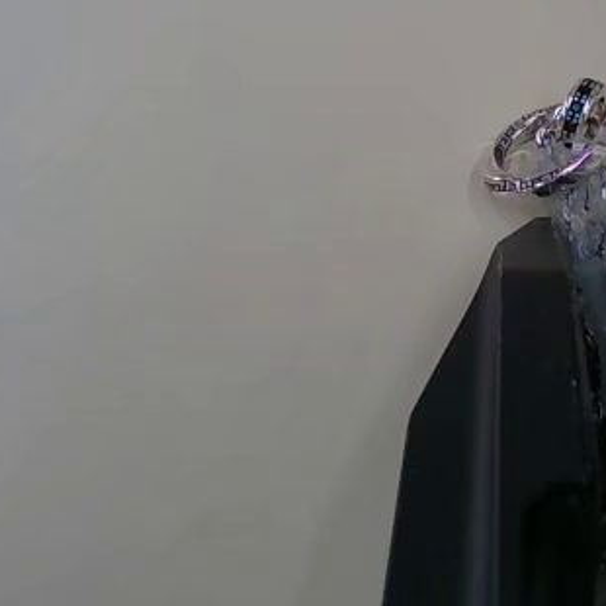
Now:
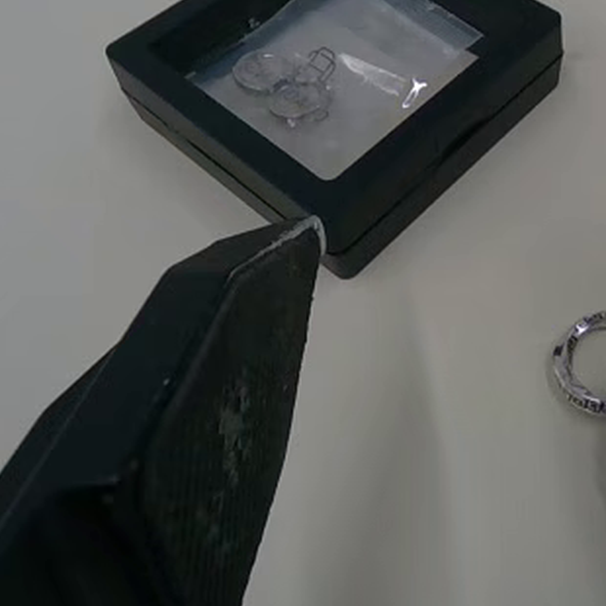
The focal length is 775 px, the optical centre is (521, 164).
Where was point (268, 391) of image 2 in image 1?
on the gripper
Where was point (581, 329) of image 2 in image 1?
out of view
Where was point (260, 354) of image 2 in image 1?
on the gripper
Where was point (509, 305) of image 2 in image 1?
out of view
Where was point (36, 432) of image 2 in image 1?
on the gripper
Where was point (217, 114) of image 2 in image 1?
out of view
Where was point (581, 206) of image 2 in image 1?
out of view
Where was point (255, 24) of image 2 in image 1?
out of view
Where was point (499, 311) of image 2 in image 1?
out of view
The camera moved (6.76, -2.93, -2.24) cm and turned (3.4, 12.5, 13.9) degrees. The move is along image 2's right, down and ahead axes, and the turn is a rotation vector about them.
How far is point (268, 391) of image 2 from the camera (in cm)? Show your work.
Match in image 1: it moves with the camera, so can't triangulate
Depth by eye ≈ 8.0 cm
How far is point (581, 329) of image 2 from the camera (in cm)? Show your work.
Match in image 1: out of view, so can't triangulate
Depth by eye ≈ 13.9 cm
